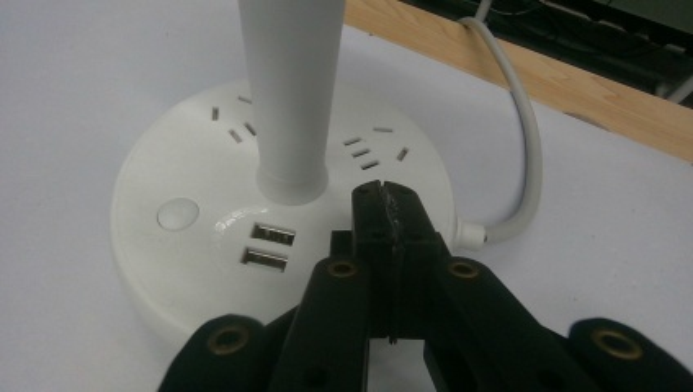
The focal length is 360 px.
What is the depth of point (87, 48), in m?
0.195
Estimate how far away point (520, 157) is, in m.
0.186
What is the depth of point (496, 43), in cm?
24.6
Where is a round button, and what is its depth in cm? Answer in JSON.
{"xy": [177, 214], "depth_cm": 11.0}
